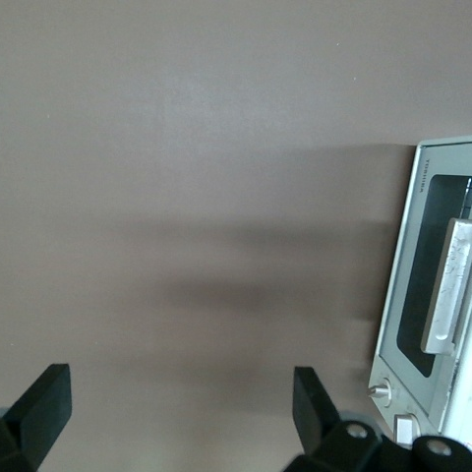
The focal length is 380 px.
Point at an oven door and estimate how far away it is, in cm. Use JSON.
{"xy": [444, 295], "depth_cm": 35.5}
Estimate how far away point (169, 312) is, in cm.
57.0
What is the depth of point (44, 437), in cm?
11.9
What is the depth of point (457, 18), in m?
0.483
